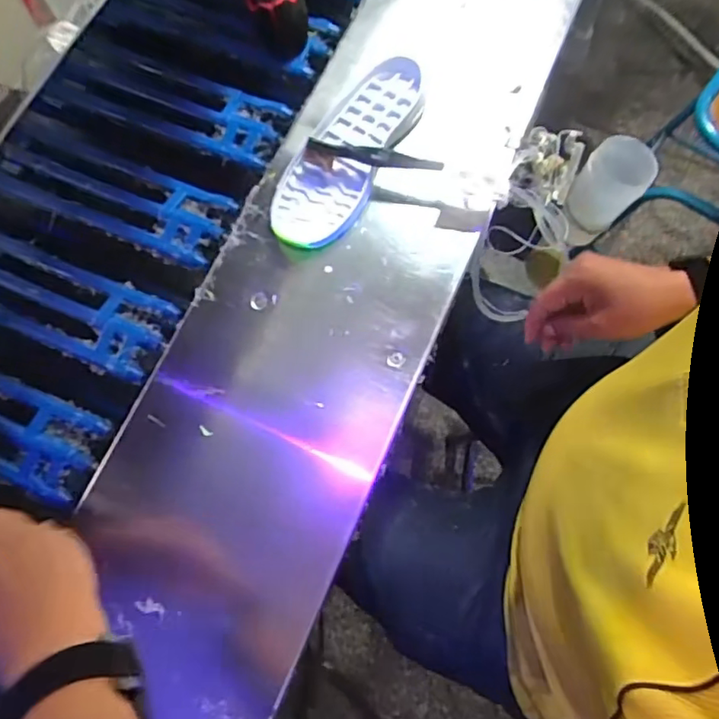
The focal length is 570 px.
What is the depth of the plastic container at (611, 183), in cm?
67.1
